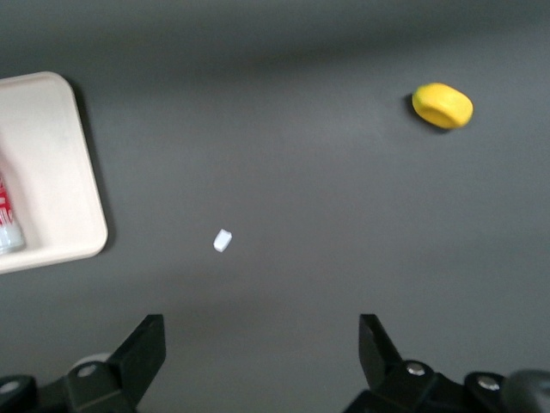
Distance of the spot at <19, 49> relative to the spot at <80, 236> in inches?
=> 11.0 inches.
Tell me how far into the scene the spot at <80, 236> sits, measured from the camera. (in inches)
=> 19.4 inches.
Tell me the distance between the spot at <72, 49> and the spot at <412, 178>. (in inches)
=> 21.0 inches.
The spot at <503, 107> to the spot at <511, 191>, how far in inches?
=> 5.1 inches.
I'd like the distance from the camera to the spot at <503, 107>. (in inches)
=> 19.6 inches.
